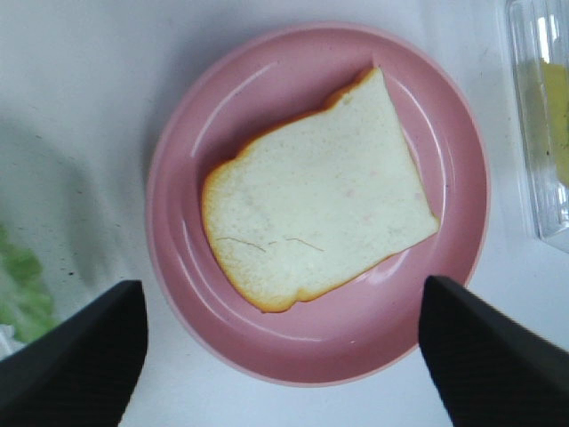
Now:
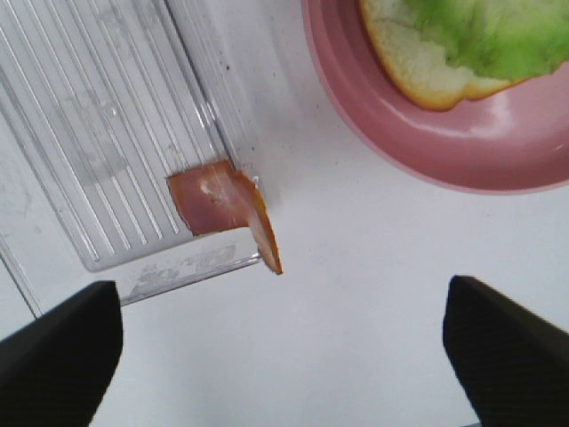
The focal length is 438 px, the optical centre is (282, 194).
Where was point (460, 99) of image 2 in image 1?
[294, 301]
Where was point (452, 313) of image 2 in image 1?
on the gripper
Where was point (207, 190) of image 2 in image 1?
hidden
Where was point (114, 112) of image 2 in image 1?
out of view
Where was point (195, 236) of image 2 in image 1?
out of view
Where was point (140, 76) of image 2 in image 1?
out of view
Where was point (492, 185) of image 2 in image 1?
[325, 372]
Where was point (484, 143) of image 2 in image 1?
[318, 328]
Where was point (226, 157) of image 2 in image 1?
hidden
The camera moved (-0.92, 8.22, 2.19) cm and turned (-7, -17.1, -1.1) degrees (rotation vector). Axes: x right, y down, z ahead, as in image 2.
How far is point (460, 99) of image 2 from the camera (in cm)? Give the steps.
Match in image 1: (294, 301)
Lens distortion: small
Corrected for the turn = (294, 301) rotated by (7, 17.1, 1.1) degrees = (427, 251)
Parallax in y = 251 - 99 = 152 px
Pixels from centre = 251 - 194 = 57 px
Depth = (focal length * move down - pixels from centre * move ahead) / parallax = (438 * 8.22 - 57 * 2.19) / 152 = (3600.36 - 124.83) / 152 = 3475.53 / 152 = 22.9 cm
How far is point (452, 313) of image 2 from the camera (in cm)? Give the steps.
Match in image 1: it moves with the camera, so can't triangulate
Depth ≈ 11.7 cm
